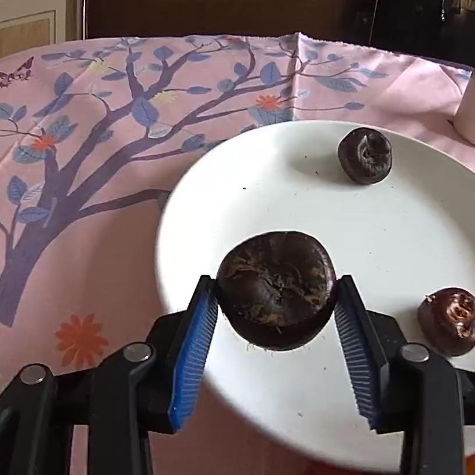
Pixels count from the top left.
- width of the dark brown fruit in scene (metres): 0.038
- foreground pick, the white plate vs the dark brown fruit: dark brown fruit
